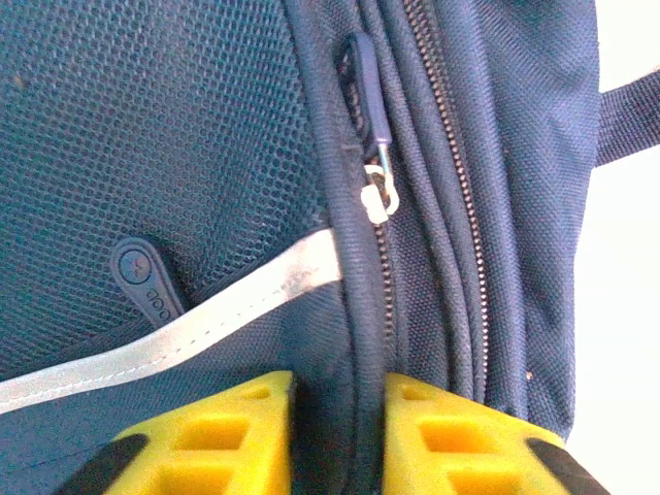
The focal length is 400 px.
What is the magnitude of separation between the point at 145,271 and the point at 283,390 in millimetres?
44

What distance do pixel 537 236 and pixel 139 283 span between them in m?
0.098

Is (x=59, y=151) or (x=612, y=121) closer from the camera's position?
(x=59, y=151)

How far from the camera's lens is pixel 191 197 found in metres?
0.095

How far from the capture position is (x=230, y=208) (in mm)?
86

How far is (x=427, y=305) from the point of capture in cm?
9.3

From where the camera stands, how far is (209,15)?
77mm

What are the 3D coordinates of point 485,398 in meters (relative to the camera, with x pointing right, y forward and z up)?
(0.039, 0.100, -0.038)

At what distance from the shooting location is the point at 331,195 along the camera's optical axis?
7.4cm

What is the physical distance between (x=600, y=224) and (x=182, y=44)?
14.0 centimetres

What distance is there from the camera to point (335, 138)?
0.074 m

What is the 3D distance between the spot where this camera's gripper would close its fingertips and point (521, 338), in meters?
0.048

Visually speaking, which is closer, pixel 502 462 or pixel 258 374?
pixel 502 462

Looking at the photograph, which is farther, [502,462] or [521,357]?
[521,357]

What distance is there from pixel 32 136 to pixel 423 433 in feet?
0.323

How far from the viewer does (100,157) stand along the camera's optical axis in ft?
0.285

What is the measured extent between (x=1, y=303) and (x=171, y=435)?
64 mm

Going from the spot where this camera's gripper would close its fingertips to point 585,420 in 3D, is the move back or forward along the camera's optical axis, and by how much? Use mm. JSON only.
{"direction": "forward", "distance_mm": 51}

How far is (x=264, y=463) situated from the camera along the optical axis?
0.059m

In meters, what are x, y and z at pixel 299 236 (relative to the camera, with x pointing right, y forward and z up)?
(-0.006, 0.079, 0.002)

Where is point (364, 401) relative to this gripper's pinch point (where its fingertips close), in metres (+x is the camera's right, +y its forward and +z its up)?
(0.005, -0.016, 0.004)

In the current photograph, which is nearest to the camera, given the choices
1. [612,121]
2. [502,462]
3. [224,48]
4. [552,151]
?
[502,462]

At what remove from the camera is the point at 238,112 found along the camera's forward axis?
0.081m

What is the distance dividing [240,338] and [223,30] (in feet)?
0.209

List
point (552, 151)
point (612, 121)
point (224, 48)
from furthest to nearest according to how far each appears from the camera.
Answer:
point (612, 121)
point (552, 151)
point (224, 48)

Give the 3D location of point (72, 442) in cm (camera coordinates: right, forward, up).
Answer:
(-6.9, 10.7, -5.3)

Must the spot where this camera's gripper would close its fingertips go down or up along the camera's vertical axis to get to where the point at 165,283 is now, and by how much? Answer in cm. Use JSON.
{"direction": "up", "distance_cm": 2.6}
